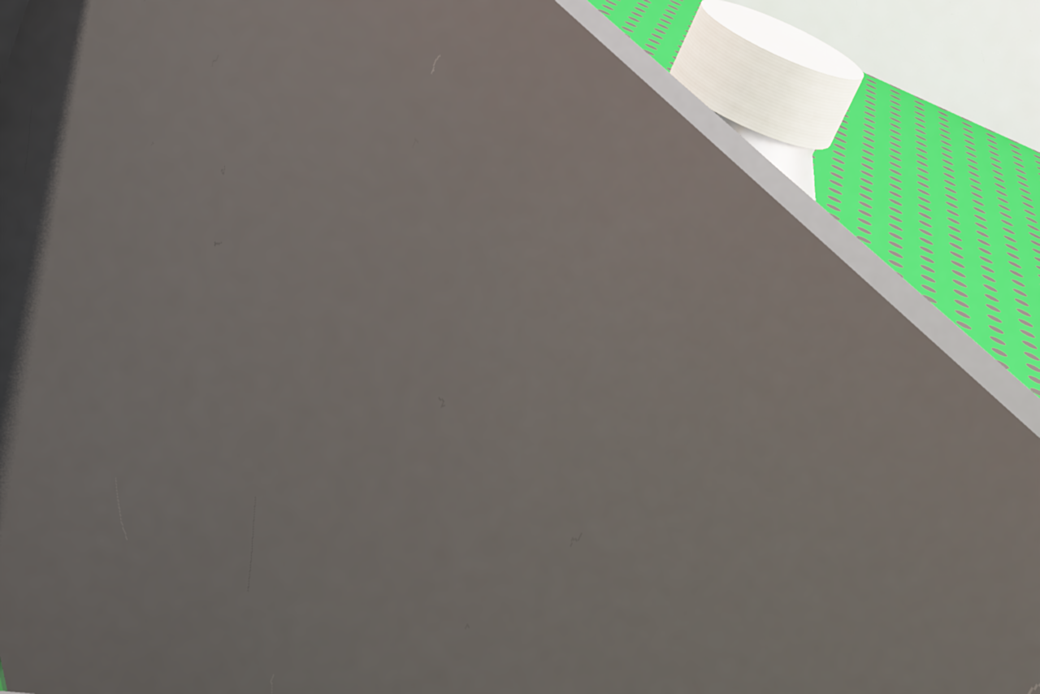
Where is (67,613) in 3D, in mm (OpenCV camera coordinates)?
(-65, 38, 323)

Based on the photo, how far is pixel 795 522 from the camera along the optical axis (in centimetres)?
19.3

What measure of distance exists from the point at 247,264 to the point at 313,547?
1.78 inches

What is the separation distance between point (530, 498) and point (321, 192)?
6.6cm

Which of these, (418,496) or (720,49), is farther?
(720,49)

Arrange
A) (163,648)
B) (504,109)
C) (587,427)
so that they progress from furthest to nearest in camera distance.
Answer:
(163,648)
(504,109)
(587,427)

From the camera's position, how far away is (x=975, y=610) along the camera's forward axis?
0.568 ft

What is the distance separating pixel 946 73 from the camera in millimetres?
1207

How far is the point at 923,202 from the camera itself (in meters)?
0.997

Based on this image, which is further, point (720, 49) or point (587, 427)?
point (720, 49)

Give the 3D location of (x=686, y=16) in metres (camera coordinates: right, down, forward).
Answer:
(0.086, -0.169, 1.155)

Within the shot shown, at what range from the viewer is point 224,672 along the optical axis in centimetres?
27.9

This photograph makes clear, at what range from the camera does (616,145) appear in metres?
0.225

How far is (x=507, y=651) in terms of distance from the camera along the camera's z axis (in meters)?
0.227

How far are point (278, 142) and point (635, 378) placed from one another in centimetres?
9.1

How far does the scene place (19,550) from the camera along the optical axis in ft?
1.127

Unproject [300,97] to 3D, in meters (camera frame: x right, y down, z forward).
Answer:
(-0.028, -0.032, 0.287)

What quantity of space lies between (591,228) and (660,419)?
0.025 metres

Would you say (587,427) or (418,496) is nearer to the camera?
(587,427)

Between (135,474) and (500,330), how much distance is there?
9.2cm

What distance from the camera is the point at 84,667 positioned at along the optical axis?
1.034ft

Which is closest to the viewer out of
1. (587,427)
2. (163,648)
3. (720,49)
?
(587,427)

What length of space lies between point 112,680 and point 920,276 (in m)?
0.618
